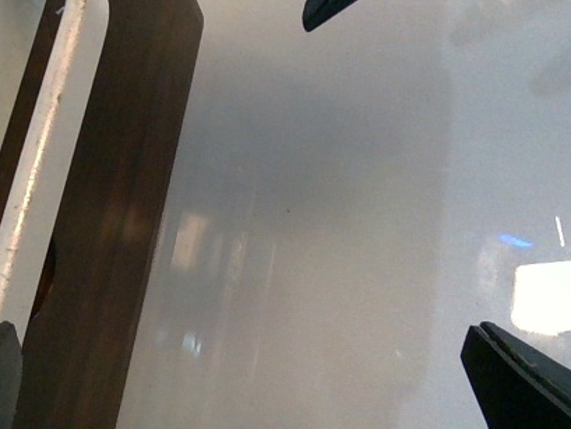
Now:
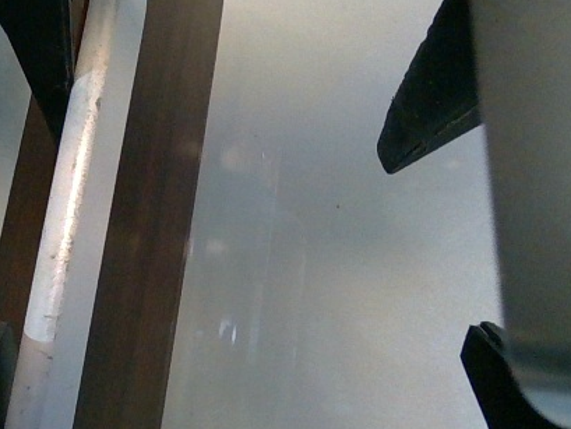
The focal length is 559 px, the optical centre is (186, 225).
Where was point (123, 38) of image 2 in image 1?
[84, 52]
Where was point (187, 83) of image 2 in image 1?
[163, 96]
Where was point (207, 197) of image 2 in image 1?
[178, 198]
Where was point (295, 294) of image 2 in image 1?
[248, 286]
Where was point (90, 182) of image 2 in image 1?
[49, 155]
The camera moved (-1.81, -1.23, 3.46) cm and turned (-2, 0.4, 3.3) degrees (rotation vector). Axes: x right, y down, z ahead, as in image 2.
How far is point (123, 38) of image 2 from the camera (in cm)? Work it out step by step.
Same point in image 1: (84, 52)
Lens distortion: small
With the camera's turn undone = (84, 52) rotated by (2, -0.4, -3.3) degrees = (68, 37)
Disparity in x = 68 − 123 = -55 px
Pixels from centre = 68 − 186 = -118 px
Depth = (focal length × move right − pixels from centre × move ahead) ÷ disparity = (559 × (-1.81) − (-118) × 3.46) ÷ (-55) = (-1011.79 − (-408.28)) ÷ (-55) = -603.51 ÷ (-55) = 11.0 cm
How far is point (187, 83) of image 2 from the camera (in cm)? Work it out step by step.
Same point in image 1: (163, 96)
Lens distortion: small
With the camera's turn undone = (163, 96) rotated by (2, -0.4, -3.3) degrees = (151, 77)
Disparity in x = 151 − 187 = -36 px
Pixels from centre = 151 − 186 = -35 px
Depth = (focal length × move right − pixels from centre × move ahead) ÷ disparity = (559 × (-1.81) − (-35) × 3.46) ÷ (-36) = (-1011.79 − (-121.1)) ÷ (-36) = -890.69 ÷ (-36) = 24.7 cm
